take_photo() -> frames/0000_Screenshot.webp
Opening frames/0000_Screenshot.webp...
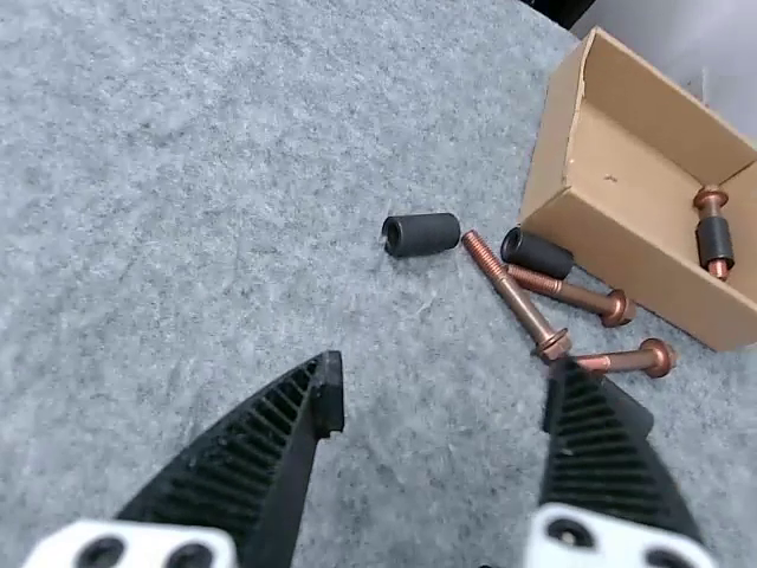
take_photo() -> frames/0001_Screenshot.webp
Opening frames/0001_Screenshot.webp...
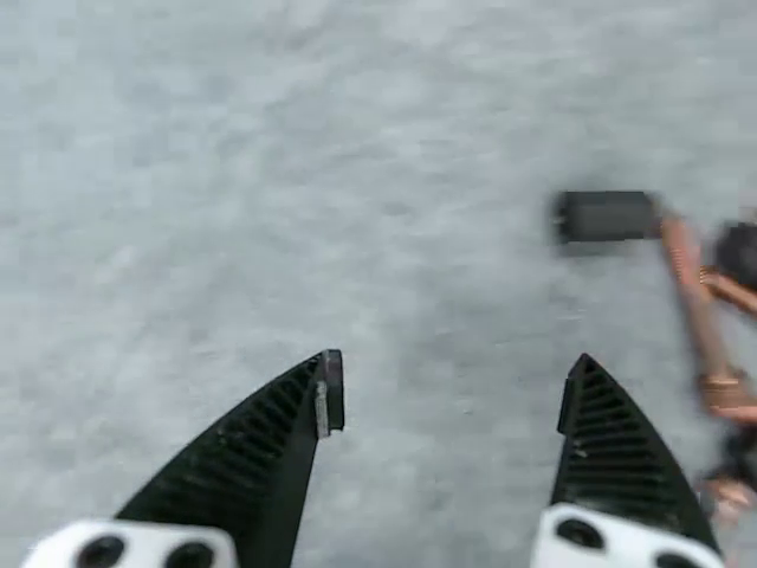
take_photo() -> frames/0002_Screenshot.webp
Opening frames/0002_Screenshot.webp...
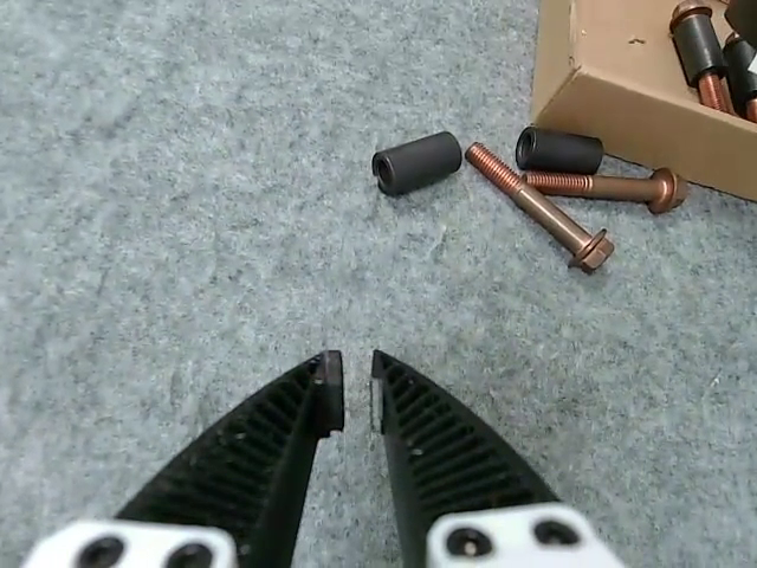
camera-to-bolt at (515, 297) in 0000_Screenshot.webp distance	0.27 m
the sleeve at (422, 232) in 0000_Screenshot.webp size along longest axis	0.04 m
